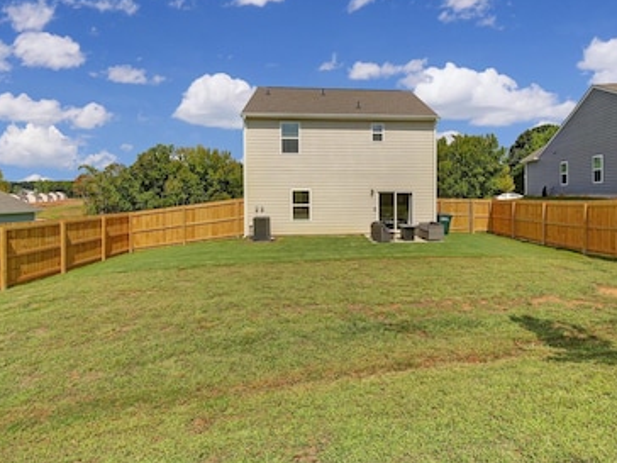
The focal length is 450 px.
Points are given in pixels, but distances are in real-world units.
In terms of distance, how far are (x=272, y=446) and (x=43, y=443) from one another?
71.1 inches

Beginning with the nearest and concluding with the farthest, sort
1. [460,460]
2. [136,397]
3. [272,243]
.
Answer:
[460,460] → [136,397] → [272,243]

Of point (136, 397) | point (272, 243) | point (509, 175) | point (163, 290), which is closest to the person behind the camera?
point (136, 397)

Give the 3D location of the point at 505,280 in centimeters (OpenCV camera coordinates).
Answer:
(402, 98, 881)

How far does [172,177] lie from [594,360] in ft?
91.6

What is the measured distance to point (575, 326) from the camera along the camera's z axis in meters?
5.88

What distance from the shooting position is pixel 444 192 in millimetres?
29695

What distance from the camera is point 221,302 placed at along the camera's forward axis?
26.4 feet

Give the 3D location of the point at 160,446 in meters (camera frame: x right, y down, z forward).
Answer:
(-1.05, 1.55, 3.50)

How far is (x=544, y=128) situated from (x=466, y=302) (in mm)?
47981

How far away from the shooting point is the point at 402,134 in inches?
791

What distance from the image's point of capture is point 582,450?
289cm

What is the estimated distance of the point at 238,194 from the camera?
3009cm

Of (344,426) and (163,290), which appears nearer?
(344,426)

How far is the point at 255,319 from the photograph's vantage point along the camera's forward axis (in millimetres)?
6894

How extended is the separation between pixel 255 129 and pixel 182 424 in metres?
17.1

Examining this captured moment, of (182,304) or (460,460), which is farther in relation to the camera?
(182,304)

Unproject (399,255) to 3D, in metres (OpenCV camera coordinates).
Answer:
(2.76, 0.68, 13.25)

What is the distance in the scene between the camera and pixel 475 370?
453 centimetres

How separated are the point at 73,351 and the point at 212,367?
6.71 ft

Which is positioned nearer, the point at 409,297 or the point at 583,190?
the point at 409,297

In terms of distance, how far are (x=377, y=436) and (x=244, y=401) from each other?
1384 millimetres
